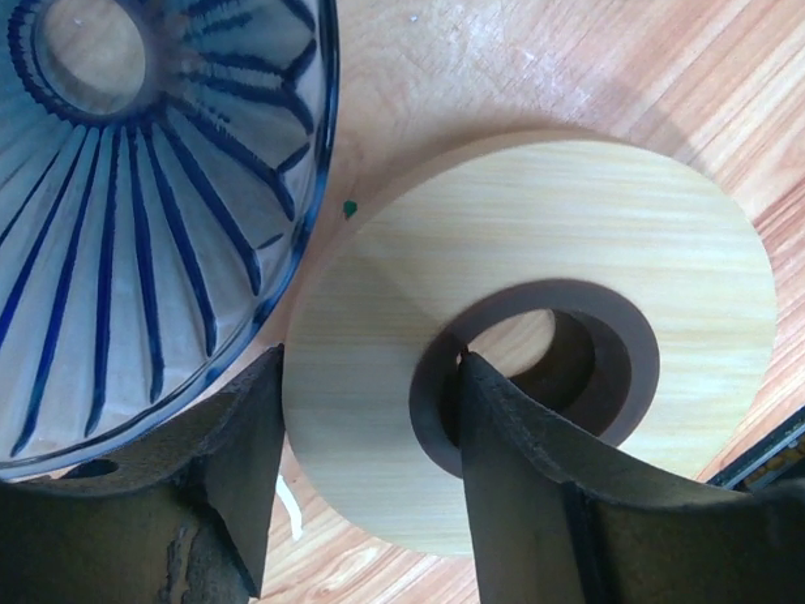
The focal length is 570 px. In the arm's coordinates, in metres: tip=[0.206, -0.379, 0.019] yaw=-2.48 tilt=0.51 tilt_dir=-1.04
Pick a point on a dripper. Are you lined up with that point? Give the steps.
Dripper: at (11, 239)
Where the gripper would land: (372, 362)
Gap right in the image ≈ -0.087 m
Gap up in the image ≈ 0.033 m
Image right, in the arm's axes = (cos(yaw), sin(yaw)) = (cos(-2.48), sin(-2.48)) = (-0.789, -0.614)
Image up, in the arm's axes = (-sin(yaw), cos(yaw)) = (0.614, -0.789)
Move = gap right × image right + gap up × image up = -0.087 × (-0.789, -0.614) + 0.033 × (0.614, -0.789) = (0.089, 0.027) m
Target = tip + move = (0.206, -0.379) + (0.089, 0.027) = (0.295, -0.352) m
Distance to move = √(0.089² + 0.027²) = 0.093 m
Lined up (within 0.02 m)? 0.093 ≥ 0.02, so no
